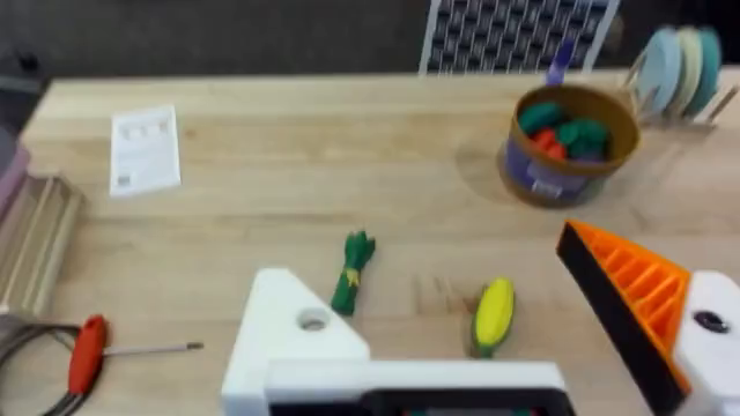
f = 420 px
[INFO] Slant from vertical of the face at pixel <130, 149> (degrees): 88
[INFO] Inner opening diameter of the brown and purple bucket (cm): 13.6
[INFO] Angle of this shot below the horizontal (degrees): 55
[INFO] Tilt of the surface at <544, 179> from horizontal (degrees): 86
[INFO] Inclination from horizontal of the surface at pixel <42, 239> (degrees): 73
